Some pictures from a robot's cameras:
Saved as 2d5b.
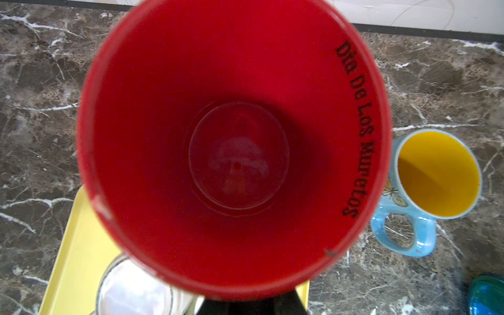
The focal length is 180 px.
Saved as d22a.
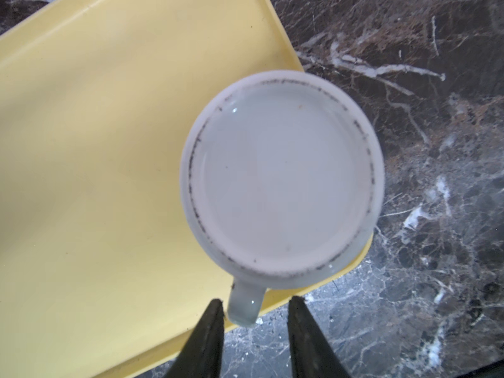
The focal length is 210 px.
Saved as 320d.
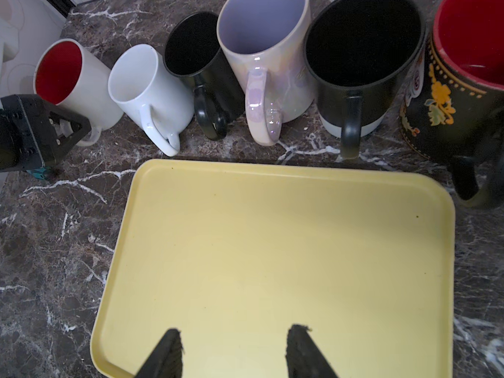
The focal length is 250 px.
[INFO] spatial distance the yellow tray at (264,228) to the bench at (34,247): 42 centimeters.
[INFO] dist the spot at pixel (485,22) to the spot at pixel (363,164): 13 centimeters.
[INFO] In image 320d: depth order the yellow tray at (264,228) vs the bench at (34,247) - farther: The bench.
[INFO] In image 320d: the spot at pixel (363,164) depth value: 28 centimeters.
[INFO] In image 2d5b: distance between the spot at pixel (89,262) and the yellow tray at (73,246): 4 centimeters.
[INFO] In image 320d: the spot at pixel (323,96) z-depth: 23 centimeters.
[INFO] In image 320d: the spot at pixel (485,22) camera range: 22 centimeters.
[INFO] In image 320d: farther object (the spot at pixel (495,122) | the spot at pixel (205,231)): The spot at pixel (205,231).
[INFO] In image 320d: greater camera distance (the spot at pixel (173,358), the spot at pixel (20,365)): The spot at pixel (20,365).
